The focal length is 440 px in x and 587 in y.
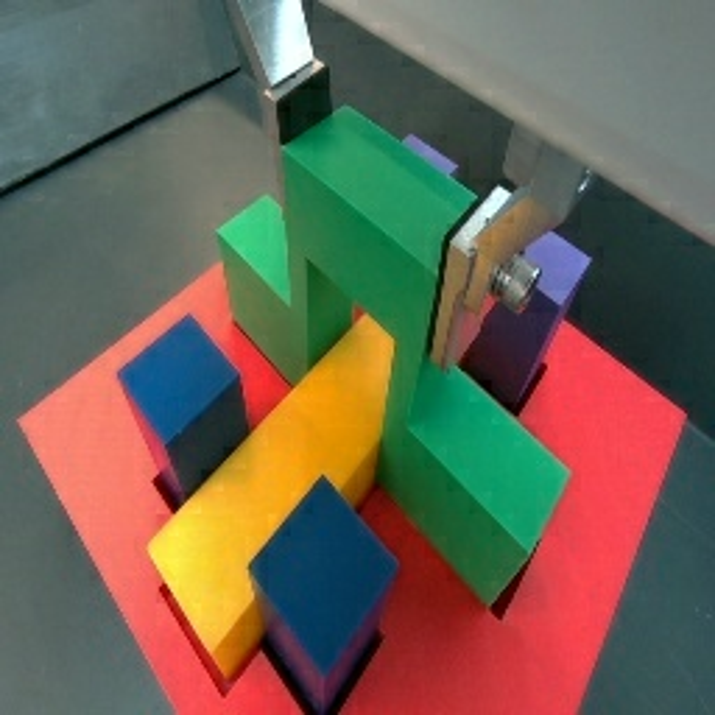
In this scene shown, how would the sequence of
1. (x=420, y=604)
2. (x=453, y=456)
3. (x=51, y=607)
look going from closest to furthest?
(x=453, y=456)
(x=420, y=604)
(x=51, y=607)

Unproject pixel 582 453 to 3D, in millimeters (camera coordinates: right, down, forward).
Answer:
(110, 34, 204)

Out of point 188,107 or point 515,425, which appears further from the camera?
point 188,107

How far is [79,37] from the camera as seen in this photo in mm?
376

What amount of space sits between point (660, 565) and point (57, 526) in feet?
1.069

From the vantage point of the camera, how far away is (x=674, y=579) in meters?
0.234

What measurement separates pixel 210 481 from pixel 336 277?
0.072 metres

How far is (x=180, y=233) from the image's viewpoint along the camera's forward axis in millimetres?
338

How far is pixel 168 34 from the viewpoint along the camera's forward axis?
41.7 cm

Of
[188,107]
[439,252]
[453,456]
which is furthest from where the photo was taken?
[188,107]

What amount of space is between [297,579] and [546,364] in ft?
0.551

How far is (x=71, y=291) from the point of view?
0.998ft

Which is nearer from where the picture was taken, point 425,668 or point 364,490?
point 425,668

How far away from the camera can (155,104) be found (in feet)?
1.338

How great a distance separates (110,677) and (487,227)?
21.7cm

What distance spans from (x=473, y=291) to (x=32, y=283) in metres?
0.326

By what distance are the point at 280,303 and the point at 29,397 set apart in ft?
0.625

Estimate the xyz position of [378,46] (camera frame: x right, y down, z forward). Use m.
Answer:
(0.023, -0.189, 0.352)

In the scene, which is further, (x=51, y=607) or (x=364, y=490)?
(x=51, y=607)

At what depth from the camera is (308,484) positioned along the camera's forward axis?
0.520ft

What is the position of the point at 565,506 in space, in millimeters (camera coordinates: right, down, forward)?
(95, 50, 191)

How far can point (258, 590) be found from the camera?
0.122 metres

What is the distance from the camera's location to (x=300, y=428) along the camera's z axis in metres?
0.169
